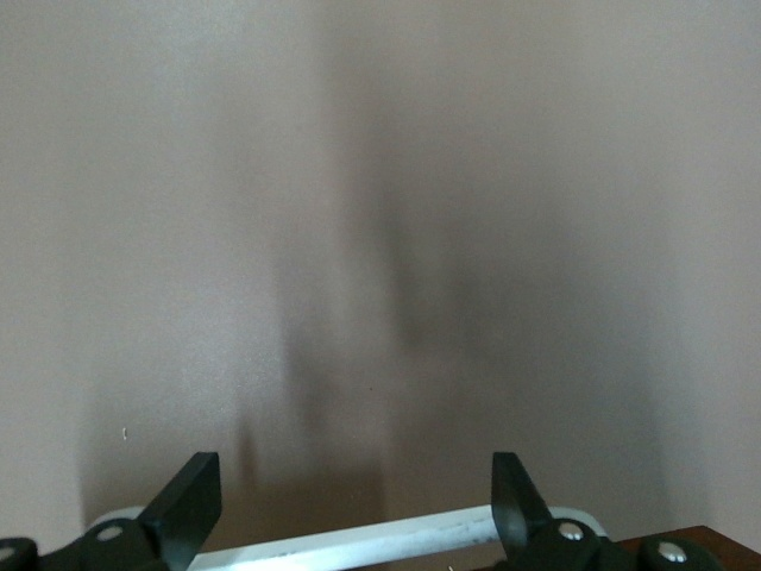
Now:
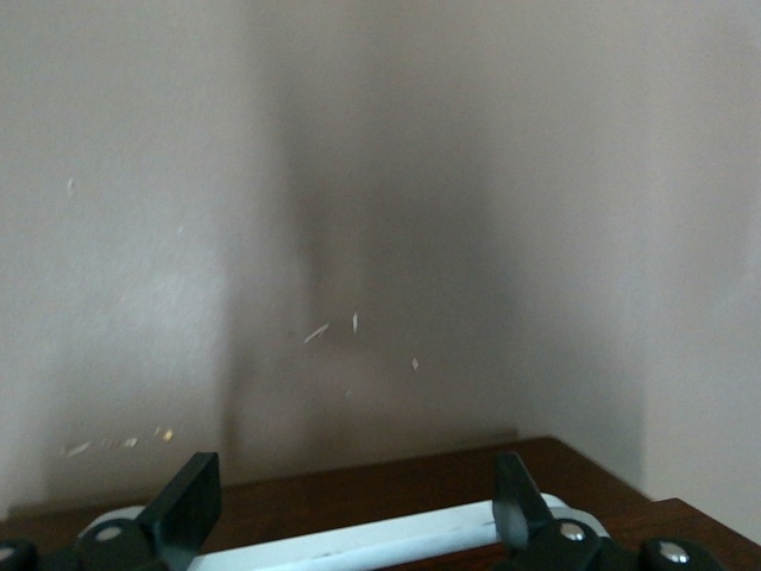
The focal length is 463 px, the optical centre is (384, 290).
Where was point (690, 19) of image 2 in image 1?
[709, 182]
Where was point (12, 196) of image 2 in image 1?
[78, 448]
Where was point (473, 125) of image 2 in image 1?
[491, 324]
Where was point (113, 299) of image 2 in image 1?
hidden
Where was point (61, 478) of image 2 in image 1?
out of view
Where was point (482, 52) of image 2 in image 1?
[493, 254]
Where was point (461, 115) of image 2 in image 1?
[478, 317]
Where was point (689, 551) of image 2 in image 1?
on the gripper
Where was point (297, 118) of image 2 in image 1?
[319, 344]
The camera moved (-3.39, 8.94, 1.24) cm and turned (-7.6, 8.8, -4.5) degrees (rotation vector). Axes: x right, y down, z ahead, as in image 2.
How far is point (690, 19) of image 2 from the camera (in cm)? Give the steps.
Same point in image 1: (709, 182)
Lens distortion: small
Without the rotation = (709, 182) rotated by (7.6, -8.8, 4.5) degrees = (631, 150)
Parallax in y = 150 - 19 = 131 px
Pixels from centre = 150 - 290 = -140 px
Depth = (focal length * move down - pixels from centre * move ahead) / parallax = (463 * 8.94 - (-140) * 1.24) / 131 = (4139.22 - (-173.6)) / 131 = 4312.82 / 131 = 32.9 cm
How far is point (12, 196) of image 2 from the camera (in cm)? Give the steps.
Same point in image 1: (78, 448)
Lens distortion: small
Without the rotation = (78, 448) rotated by (7.6, -8.8, 4.5) degrees = (-34, 368)
Parallax in y = 368 - 196 = 172 px
Pixels from centre = 368 - 290 = 78 px
Depth = (focal length * move down - pixels from centre * move ahead) / parallax = (463 * 8.94 - 78 * 1.24) / 172 = (4139.22 - 96.72) / 172 = 4042.5 / 172 = 23.5 cm
